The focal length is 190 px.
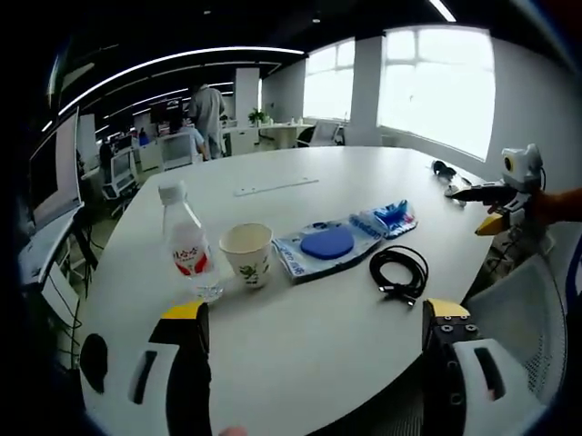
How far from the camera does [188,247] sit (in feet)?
0.610

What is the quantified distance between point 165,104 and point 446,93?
4.083 meters

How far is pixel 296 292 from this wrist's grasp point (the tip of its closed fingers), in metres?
0.157

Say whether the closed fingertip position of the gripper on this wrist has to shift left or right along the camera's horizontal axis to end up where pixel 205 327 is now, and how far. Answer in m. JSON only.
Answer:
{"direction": "left", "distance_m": 0.057}

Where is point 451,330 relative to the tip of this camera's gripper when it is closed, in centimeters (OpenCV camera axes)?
(7.1, 0.1, -6.1)

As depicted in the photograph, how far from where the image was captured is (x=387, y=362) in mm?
174

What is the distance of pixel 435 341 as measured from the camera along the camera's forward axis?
0.204ft

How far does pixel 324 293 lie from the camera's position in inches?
10.66

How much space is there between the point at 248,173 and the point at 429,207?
67.5cm

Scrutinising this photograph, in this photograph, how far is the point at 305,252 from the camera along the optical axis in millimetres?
340

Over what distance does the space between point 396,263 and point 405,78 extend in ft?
9.429

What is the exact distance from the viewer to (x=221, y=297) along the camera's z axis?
0.251 meters

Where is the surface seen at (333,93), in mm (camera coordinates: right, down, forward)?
(468, -2602, 3194)

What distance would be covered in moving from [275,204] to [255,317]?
32.5 centimetres

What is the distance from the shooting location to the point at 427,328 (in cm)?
7.7

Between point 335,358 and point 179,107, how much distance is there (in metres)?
3.603

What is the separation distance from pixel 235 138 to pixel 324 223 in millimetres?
2992

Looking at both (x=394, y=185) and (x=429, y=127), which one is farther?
(x=429, y=127)

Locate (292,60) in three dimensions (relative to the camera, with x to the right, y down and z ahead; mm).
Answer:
(-473, -4414, 3813)

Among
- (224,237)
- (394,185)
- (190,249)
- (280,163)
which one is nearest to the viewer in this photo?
(190,249)

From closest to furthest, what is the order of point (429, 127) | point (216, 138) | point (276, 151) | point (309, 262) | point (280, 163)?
point (309, 262), point (280, 163), point (276, 151), point (429, 127), point (216, 138)

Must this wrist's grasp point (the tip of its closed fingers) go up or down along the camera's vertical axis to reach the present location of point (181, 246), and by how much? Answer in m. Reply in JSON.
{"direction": "up", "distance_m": 0.024}

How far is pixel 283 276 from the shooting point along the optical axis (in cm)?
29.8

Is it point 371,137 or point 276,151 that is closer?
point 276,151

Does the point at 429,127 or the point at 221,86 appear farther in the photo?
the point at 221,86

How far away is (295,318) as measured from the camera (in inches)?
9.20

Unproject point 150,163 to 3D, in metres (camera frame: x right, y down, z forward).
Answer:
(-3.596, -1.343, 3.081)
